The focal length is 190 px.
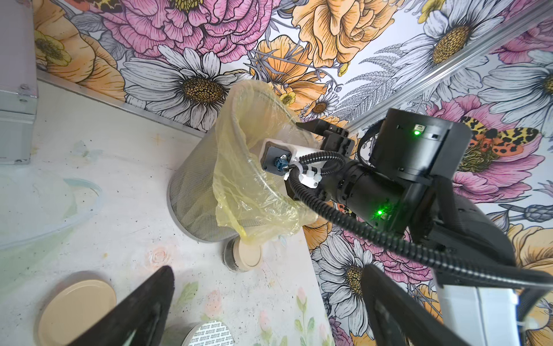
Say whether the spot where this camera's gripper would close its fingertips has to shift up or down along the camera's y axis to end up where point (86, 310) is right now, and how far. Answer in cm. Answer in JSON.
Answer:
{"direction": "down", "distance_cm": 13.9}

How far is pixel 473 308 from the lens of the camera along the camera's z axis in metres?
0.154

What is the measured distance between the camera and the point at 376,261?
2.242 ft

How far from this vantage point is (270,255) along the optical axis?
608 millimetres

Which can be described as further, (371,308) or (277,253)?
(277,253)

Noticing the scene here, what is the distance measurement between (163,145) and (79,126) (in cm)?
15.5

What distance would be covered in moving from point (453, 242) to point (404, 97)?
70.2 centimetres

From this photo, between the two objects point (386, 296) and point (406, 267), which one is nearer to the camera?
point (386, 296)

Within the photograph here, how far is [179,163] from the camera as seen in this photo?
50.6cm

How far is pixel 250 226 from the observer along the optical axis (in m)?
0.322

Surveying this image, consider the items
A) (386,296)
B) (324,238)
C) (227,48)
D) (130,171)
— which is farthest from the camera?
(324,238)

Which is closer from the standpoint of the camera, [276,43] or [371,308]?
[371,308]

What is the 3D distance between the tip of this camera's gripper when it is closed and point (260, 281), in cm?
50.4

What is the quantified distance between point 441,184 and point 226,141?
26.3 cm

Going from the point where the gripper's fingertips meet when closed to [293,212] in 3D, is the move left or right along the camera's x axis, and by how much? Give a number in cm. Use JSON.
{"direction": "right", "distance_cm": 3.4}

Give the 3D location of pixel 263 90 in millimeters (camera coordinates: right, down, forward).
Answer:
(-16, -155, 419)

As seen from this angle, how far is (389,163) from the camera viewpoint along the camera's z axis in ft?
0.703

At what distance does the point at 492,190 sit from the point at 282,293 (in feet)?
2.143

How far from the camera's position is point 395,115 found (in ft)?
0.687

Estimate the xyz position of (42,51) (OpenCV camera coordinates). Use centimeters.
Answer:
(-42.7, -20.4, 36.2)

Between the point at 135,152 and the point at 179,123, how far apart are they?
0.555ft

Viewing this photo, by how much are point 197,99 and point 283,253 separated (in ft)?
1.711

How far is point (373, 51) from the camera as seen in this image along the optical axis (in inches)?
21.88

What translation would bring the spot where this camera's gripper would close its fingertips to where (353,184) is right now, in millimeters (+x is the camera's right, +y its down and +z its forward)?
(110, -29, 162)

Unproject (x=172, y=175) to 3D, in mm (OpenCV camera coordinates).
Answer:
(-243, 18, 479)

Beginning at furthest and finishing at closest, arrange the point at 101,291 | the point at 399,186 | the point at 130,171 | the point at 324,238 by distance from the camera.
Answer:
1. the point at 324,238
2. the point at 130,171
3. the point at 101,291
4. the point at 399,186

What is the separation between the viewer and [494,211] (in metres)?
0.529
